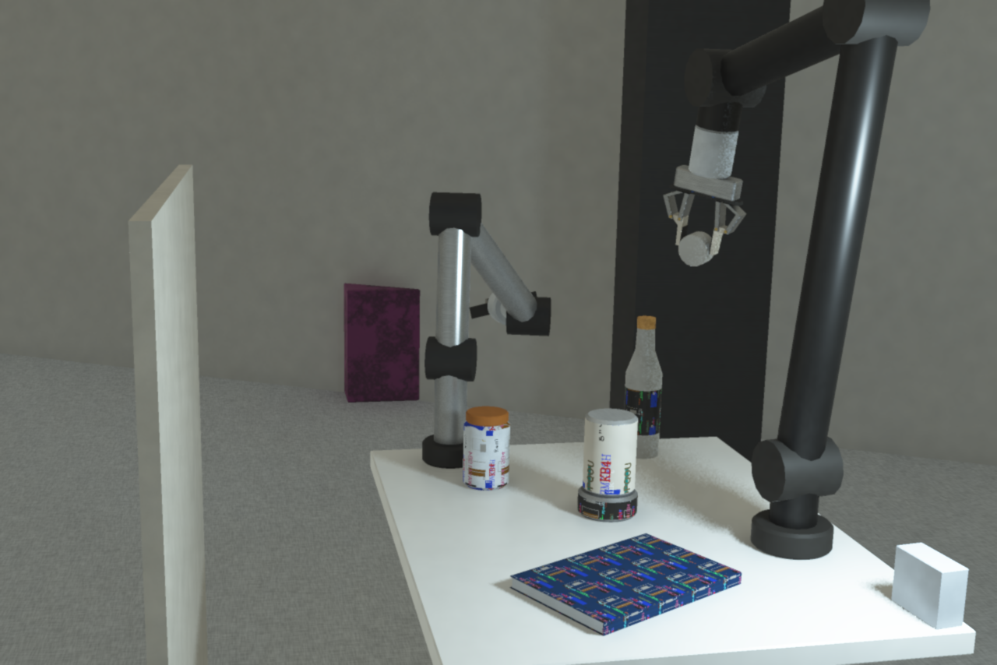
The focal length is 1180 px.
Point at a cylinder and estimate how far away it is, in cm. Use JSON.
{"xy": [695, 248], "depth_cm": 176.8}
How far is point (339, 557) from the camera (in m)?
3.08
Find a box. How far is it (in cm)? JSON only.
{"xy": [929, 585], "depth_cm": 134.7}
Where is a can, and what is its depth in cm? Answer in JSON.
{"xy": [607, 506], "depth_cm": 164.5}
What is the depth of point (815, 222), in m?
1.44
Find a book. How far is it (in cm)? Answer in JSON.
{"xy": [625, 582], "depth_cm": 141.2}
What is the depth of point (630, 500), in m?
1.66
